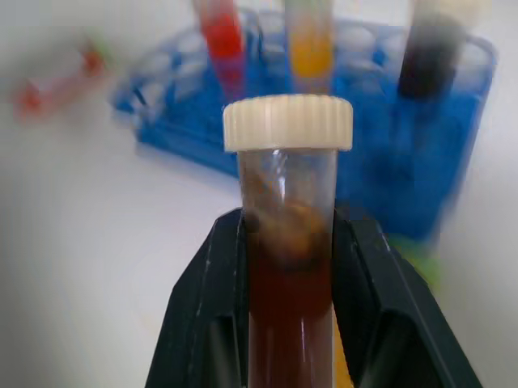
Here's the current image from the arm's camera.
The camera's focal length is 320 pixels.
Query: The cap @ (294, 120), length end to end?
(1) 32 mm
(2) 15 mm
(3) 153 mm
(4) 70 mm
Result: 1
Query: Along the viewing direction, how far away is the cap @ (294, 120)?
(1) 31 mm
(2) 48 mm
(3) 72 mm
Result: 3
